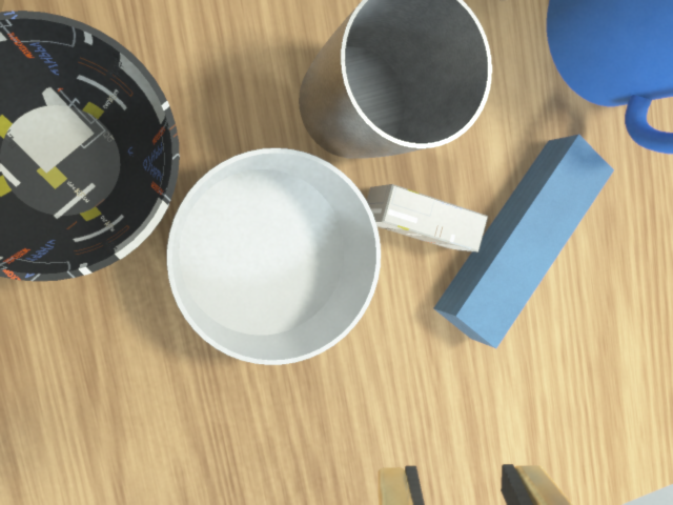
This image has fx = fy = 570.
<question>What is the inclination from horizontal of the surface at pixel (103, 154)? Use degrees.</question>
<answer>About 0°.</answer>
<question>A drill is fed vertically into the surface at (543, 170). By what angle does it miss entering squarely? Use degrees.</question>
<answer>About 90°.</answer>
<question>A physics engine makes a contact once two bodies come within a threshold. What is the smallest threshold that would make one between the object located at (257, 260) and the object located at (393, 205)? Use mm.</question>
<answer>About 6 millimetres.</answer>
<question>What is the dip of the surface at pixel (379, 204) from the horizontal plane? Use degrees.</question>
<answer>About 90°.</answer>
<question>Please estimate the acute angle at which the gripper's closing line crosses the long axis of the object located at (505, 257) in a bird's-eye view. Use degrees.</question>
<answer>About 51°.</answer>
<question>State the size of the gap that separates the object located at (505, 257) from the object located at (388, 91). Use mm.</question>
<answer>About 69 millimetres.</answer>
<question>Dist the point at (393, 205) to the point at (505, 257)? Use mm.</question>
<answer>About 66 millimetres.</answer>
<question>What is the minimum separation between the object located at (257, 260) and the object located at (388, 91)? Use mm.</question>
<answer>About 10 millimetres.</answer>
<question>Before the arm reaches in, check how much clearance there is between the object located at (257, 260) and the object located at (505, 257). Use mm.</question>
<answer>About 49 millimetres.</answer>
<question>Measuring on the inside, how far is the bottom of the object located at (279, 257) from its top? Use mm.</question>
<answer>About 33 millimetres.</answer>
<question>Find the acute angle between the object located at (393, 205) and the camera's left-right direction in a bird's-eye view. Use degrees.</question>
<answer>About 16°.</answer>
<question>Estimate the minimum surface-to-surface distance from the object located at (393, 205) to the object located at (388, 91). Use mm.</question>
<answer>About 12 millimetres.</answer>
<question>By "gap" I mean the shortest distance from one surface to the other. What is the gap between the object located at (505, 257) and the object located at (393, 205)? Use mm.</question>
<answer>About 12 millimetres.</answer>
